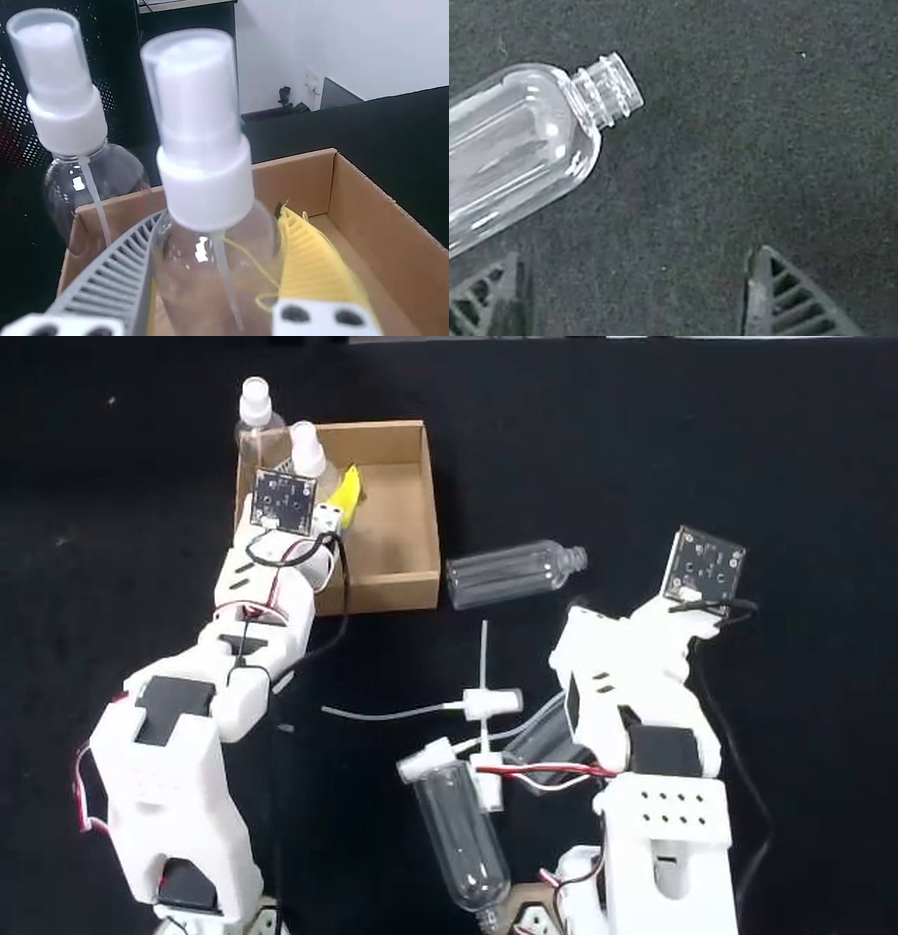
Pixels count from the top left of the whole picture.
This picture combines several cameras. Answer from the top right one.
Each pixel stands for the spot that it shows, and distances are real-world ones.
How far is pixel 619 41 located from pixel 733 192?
0.229 ft

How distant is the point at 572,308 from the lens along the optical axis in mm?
214

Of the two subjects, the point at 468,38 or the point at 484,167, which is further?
the point at 468,38

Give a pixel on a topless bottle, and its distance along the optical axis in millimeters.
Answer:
[454, 182], 196 millimeters

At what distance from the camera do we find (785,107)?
23.1 cm

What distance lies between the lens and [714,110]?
23.3 centimetres

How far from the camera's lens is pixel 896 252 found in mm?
209

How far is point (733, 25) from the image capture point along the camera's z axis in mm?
245

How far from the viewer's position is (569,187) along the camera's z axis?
21.3 cm

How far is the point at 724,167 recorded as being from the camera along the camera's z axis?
0.739 ft

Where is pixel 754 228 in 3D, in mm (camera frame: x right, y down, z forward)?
(24, 18, 217)

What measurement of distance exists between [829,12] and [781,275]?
14.0cm

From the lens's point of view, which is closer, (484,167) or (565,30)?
(484,167)

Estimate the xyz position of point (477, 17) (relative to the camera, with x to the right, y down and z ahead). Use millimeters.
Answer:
(-73, -57, 262)

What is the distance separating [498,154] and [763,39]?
98mm

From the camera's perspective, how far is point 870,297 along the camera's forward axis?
0.674ft
